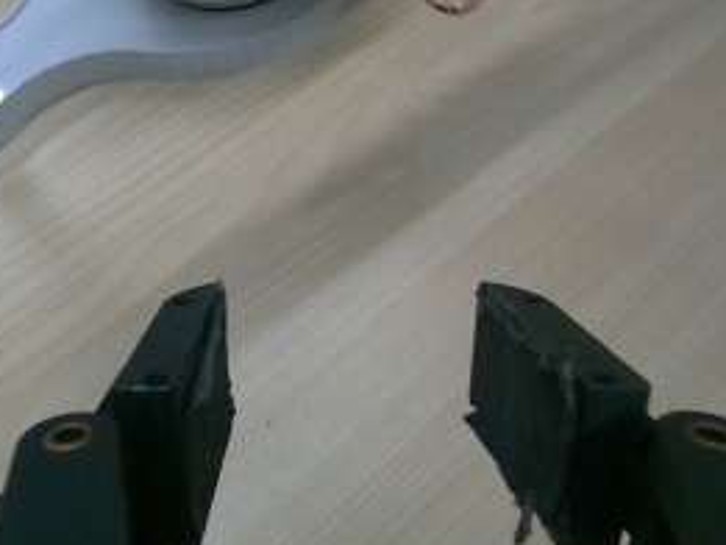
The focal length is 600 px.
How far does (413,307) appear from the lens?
0.699ft

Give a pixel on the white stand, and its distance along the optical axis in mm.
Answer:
(90,37), 260 mm

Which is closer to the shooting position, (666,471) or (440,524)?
(666,471)

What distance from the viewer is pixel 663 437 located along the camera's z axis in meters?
0.070

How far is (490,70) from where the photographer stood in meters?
0.280

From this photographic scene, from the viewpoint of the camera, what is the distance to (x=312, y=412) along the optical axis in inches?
7.49

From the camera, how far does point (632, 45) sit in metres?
0.294

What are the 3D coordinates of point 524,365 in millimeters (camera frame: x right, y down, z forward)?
(22, 13, 87)

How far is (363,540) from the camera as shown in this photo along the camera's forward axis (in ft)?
0.562

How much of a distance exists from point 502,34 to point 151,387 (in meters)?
0.272

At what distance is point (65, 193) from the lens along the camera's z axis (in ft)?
0.759

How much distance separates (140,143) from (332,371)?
130 mm

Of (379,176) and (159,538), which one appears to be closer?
(159,538)

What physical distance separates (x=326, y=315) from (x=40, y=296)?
0.104m

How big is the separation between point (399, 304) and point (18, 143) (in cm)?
17.6

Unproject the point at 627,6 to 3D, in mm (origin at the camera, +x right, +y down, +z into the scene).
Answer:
(127, -129, 309)

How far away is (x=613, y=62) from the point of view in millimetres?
287

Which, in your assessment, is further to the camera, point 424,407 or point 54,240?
point 54,240
